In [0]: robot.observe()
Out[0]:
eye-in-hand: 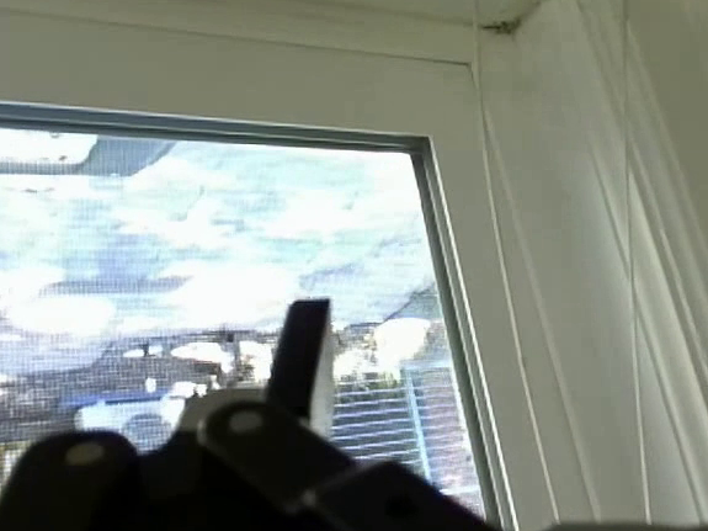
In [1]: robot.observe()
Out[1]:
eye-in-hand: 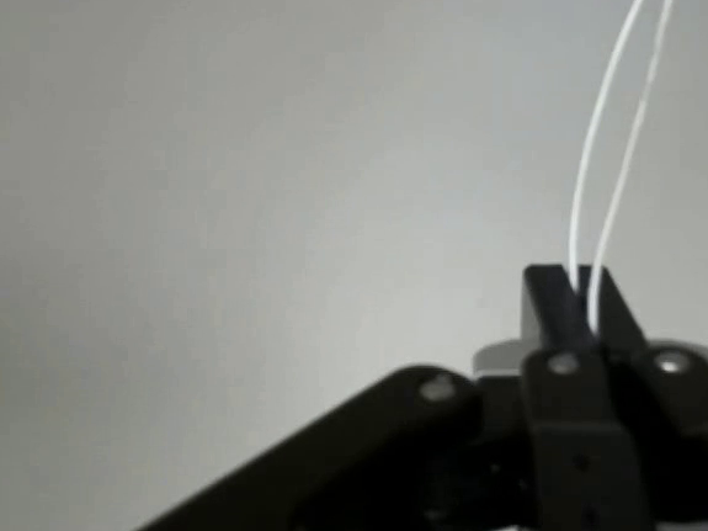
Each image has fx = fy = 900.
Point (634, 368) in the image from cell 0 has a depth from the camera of 14.1 inches.
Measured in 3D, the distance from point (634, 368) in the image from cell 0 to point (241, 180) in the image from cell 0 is 7.1 inches.
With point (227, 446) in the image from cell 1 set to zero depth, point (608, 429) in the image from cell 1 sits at -13.2 inches.
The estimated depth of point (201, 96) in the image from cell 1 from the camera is 18.1 inches.
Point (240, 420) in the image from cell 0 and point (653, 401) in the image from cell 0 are 10.7 inches apart.
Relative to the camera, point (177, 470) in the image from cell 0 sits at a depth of 4.6 inches.
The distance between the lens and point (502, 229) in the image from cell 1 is 17.8 inches.
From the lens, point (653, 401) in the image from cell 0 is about 13.9 inches away.
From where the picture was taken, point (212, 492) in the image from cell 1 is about 4.1 inches away.
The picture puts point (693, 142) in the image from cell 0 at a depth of 15.2 inches.
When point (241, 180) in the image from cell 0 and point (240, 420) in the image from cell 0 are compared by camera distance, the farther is point (241, 180) in the image from cell 0.
